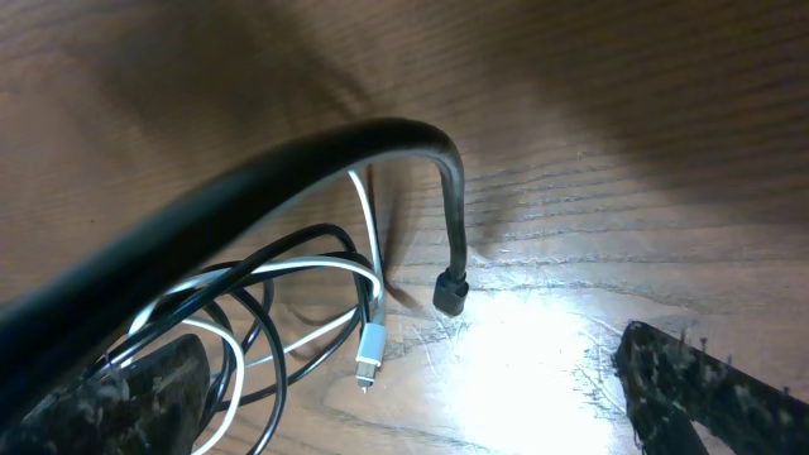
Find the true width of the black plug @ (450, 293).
1.3 cm.
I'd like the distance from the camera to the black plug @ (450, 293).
17.2 cm.
